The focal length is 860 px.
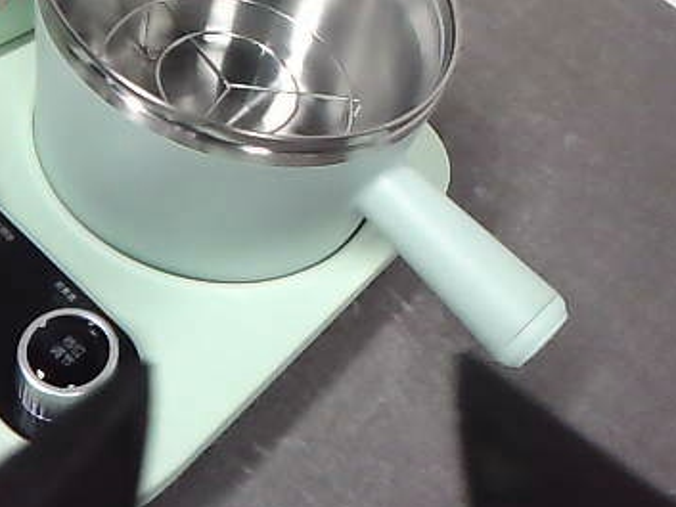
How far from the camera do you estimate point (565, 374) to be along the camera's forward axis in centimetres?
43.8

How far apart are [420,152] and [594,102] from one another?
0.209 metres

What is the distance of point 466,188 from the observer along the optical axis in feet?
1.593

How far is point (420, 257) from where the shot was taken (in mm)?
312

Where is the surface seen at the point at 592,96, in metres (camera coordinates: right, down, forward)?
(0.165, -0.102, 0.562)

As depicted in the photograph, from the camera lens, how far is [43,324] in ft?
0.952

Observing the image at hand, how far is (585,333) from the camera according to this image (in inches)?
17.94

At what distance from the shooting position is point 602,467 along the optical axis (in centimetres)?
9.2

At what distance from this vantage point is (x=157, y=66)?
0.326 meters

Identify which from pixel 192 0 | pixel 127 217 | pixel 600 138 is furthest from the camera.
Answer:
pixel 600 138

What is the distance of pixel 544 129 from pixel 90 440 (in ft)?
1.550

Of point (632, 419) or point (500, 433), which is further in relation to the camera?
point (632, 419)

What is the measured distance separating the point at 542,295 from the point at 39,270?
7.14 inches

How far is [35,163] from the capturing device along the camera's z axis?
0.342 meters

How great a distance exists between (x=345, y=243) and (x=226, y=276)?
5.8 centimetres

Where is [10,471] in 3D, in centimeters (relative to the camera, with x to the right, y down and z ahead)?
(-3.4, 2.2, 9.0)

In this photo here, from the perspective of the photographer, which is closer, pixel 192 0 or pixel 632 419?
pixel 192 0

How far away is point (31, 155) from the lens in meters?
0.344

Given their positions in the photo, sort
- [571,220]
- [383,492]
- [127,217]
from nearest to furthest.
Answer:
[127,217]
[383,492]
[571,220]

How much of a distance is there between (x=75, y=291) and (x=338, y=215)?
0.101 m

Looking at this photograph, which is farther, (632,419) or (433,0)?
(632,419)

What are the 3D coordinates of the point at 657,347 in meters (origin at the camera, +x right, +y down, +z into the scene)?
(0.166, 0.048, 0.465)
